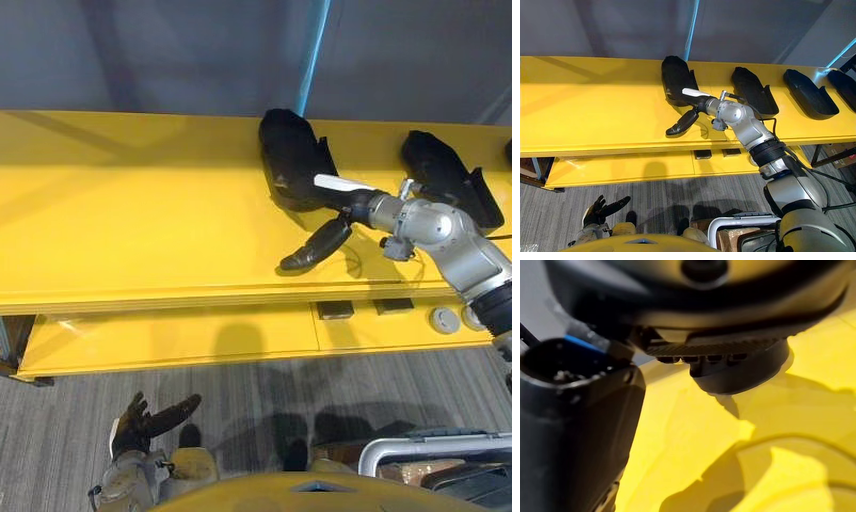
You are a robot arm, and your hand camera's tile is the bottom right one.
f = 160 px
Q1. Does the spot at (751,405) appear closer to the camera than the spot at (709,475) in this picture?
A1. nope

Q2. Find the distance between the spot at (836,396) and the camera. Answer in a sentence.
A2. In this image, the depth of the spot at (836,396) is roughly 5.2 in.

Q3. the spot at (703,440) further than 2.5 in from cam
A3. yep

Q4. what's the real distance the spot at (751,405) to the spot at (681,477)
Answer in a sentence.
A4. Measured in 3D, the distance from the spot at (751,405) to the spot at (681,477) is 3.8 in.

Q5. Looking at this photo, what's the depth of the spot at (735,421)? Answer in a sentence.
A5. Along the camera's viewing axis, the spot at (735,421) is 6.3 in out.

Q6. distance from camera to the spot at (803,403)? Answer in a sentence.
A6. Seen from the camera, the spot at (803,403) lies at a depth of 5.6 in.

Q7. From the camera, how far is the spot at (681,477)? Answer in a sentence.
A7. The spot at (681,477) has a depth from the camera of 5.4 in.

